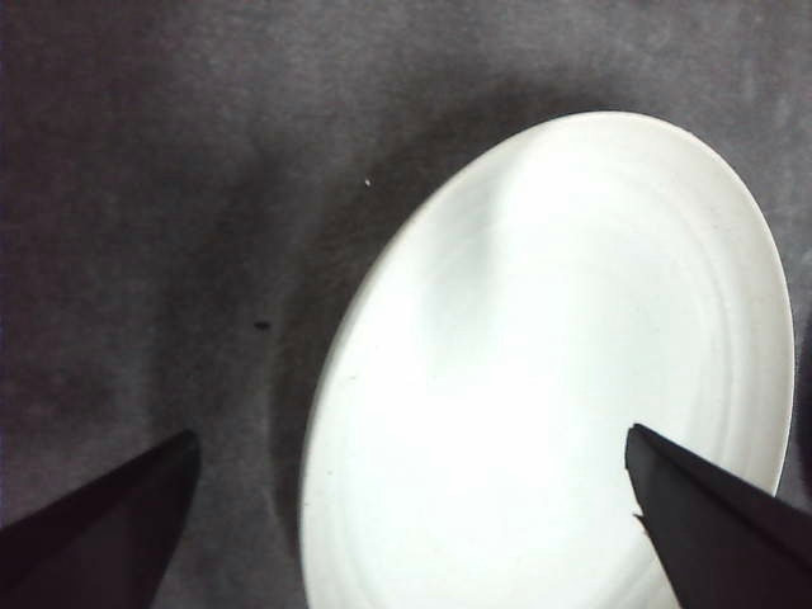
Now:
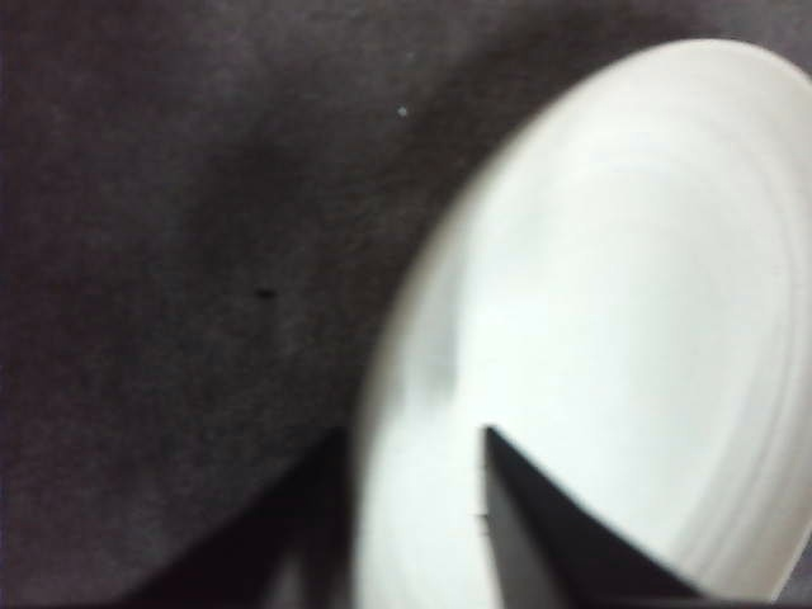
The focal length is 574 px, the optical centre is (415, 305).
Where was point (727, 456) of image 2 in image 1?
hidden
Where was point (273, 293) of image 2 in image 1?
[269, 325]
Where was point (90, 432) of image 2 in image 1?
[129, 433]
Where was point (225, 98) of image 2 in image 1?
[230, 180]
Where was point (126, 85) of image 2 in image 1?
[158, 175]
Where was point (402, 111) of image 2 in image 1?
[368, 182]
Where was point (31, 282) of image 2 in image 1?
[88, 319]
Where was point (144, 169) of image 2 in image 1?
[170, 234]
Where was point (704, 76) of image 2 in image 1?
[613, 144]
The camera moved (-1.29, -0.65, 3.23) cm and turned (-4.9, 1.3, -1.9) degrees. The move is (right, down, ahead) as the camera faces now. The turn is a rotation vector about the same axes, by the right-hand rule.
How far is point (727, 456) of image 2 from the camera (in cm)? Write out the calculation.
In image 1: hidden, so can't triangulate
Depth ≈ 18.8 cm
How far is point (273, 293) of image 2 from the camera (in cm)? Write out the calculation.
In image 1: (269, 325)
Lens distortion: small
Corrected for the turn = (269, 325) rotated by (4.9, -1.3, 1.9) degrees = (255, 271)
Disparity in y = 271 - 293 = -22 px
Pixels from centre = 271 - 305 = -34 px
Depth = (focal length × move down - pixels from centre × move ahead) / disparity = (574 × (-0.65) - (-34) × 3.23) / (-22) = (-373.1 - (-109.82)) / (-22) = -263.28 / (-22) = 12.0 cm
